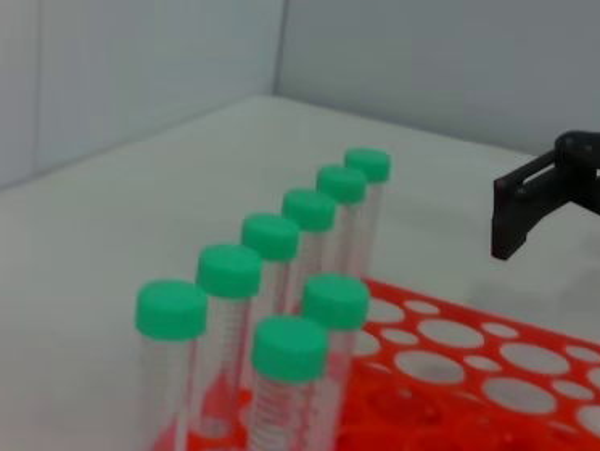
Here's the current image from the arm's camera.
- What depth would a depth sensor at the camera report for the tubes at x=290, y=411?
- Its depth is about 27.8 centimetres.
- Is the separation between the point at x=322, y=450 and the camera under 42 centimetres?
- Yep
- Depth-wise, which is further back, the point at x=385, y=92 or the point at x=571, y=358?
- The point at x=385, y=92 sits farther back.
- How distant is the point at x=266, y=335 from the tubes at x=290, y=411?
- Around 2.3 centimetres.
- Can you measure the point at x=571, y=358 to the point at x=385, y=92?
- I get 56.8 centimetres.
- Which would the camera see as farther away: the point at x=565, y=81 or the point at x=589, y=401?
- That's the point at x=565, y=81.
